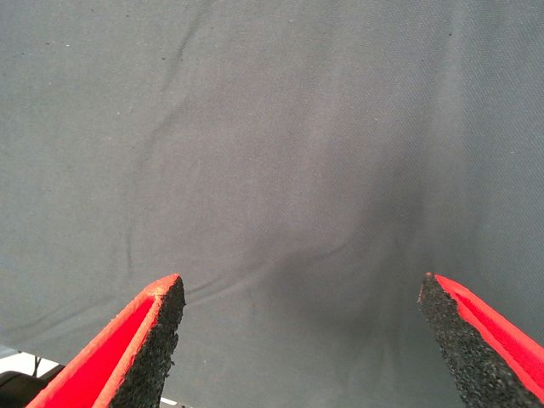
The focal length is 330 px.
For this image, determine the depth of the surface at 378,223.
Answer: Close to 16.7 centimeters.
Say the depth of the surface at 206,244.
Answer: About 18.0 centimeters.
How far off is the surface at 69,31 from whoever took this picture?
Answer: That's 16.3 centimeters.
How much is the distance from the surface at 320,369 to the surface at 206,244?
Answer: Straight line: 9.8 centimeters.
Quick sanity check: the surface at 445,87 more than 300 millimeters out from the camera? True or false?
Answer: False
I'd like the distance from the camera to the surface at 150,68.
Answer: Maybe 16.2 centimeters.
